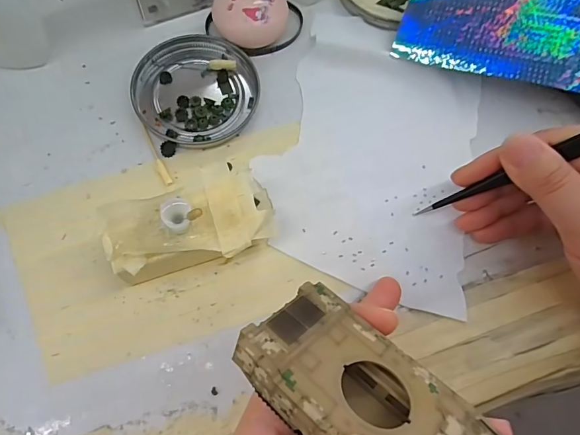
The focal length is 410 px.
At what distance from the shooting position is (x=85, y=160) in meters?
0.24

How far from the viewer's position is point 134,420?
19.7 cm

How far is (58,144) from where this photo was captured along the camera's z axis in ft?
0.80

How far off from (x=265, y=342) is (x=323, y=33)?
22.6 cm

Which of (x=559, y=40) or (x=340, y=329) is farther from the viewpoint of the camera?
(x=559, y=40)

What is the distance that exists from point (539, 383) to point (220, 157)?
8.54 inches

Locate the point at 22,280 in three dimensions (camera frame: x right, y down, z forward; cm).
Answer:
(-15.0, 3.5, 21.2)

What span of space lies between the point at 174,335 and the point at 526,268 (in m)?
0.20

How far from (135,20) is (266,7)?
0.309 ft

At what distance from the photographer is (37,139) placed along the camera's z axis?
24.1 cm

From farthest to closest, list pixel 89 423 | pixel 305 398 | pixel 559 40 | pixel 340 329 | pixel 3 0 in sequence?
pixel 559 40 > pixel 3 0 > pixel 89 423 > pixel 340 329 > pixel 305 398

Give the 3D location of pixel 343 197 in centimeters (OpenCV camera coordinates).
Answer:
(3.1, -1.2, 25.2)

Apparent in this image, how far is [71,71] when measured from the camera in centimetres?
26.0

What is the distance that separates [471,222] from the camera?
247 millimetres

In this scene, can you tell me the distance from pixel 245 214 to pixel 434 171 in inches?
5.04

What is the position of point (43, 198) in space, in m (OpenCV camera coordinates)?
(-0.148, -0.011, 0.230)

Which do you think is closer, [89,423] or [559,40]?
[89,423]

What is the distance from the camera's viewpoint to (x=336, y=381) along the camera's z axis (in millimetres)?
142

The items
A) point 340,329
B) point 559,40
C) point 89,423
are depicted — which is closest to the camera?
point 340,329

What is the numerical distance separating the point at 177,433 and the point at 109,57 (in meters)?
0.24

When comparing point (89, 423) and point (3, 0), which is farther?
point (3, 0)

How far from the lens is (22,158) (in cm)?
23.5

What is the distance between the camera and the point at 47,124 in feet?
0.80
